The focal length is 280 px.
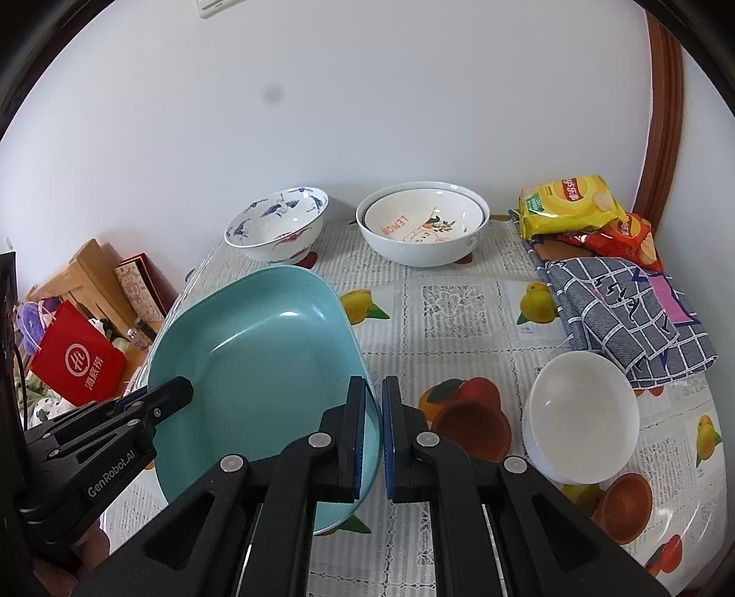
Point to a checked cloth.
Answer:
(619, 317)

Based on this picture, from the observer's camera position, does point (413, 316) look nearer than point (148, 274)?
Yes

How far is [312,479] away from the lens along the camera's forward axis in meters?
0.063

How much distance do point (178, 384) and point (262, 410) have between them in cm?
6.0

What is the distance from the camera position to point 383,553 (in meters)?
0.176

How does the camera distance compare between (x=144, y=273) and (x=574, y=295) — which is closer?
(x=574, y=295)

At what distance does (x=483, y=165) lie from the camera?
1.396 ft

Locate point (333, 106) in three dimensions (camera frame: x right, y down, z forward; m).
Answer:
(-0.066, -0.341, 0.373)

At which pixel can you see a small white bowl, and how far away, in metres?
[582,413], 0.218 metres

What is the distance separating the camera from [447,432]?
0.225 meters

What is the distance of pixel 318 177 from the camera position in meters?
0.469

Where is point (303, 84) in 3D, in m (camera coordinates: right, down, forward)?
(-0.114, -0.375, 0.341)

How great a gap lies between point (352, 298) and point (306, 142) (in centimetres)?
29.9

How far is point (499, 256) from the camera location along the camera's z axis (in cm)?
39.6

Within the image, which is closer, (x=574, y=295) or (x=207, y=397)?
(x=207, y=397)

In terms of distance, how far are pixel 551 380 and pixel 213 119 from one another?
643mm

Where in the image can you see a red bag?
(78,368)

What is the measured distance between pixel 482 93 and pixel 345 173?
0.284 meters

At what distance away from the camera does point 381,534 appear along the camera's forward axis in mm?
188

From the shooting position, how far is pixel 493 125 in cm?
37.0
